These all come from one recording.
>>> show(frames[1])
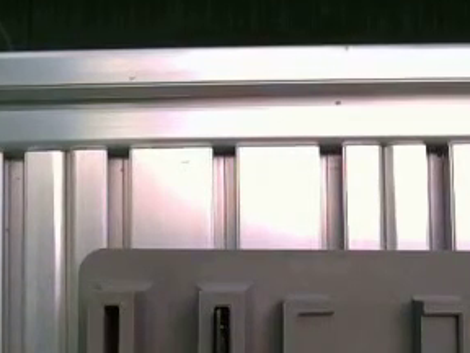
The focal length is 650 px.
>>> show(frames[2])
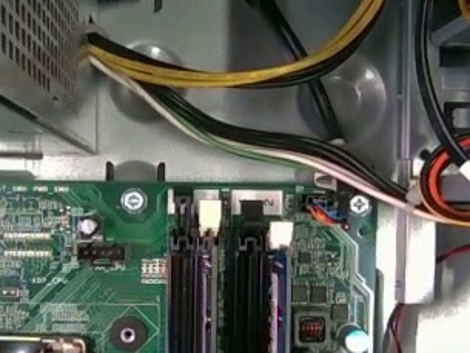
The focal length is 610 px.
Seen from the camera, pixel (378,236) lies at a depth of 21.0 centimeters.
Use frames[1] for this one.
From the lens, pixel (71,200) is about 23.9 centimeters away.
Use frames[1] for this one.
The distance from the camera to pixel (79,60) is 24.5 centimeters.
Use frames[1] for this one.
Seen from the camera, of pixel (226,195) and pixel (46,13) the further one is pixel (46,13).
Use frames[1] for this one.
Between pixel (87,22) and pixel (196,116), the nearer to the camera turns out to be pixel (196,116).
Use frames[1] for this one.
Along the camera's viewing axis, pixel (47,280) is 23.4 centimeters out.
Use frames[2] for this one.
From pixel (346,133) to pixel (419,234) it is 4.2 centimeters.
